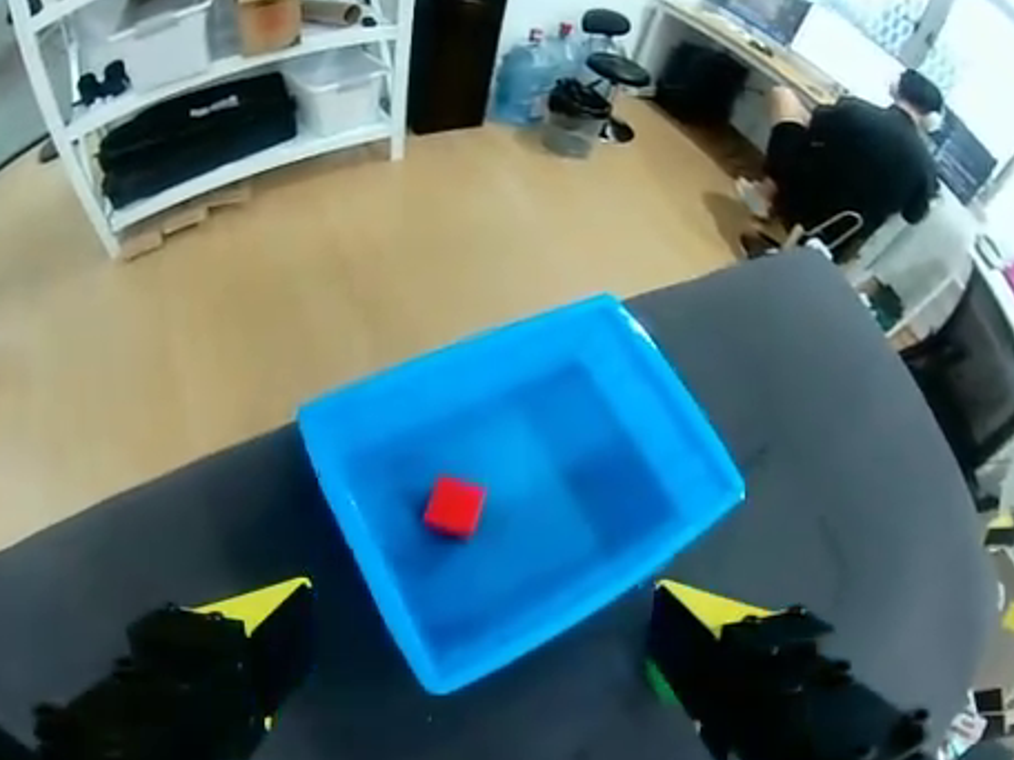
The breadth of the small red cube at 452,512 is about 3.1 centimeters.
When the blue plastic box at 561,407 and the small red cube at 452,512 are compared by camera distance, the farther is the blue plastic box.
The actual distance between the small red cube at 452,512 and the blue plastic box at 561,407 is close to 12.4 centimeters.
